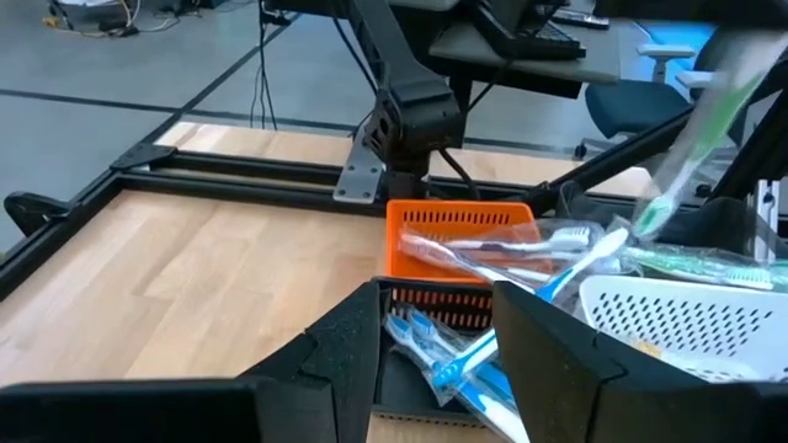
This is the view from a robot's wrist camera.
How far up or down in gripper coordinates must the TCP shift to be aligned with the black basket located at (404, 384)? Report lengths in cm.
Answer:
Down by 17.8 cm
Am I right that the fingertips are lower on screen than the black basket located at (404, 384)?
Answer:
No
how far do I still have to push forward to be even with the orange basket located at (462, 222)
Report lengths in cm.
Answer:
31.1 cm
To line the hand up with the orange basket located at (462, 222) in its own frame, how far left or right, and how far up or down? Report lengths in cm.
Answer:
Right by 5.9 cm / down by 8.8 cm
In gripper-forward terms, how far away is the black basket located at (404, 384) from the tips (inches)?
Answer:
6.5 in
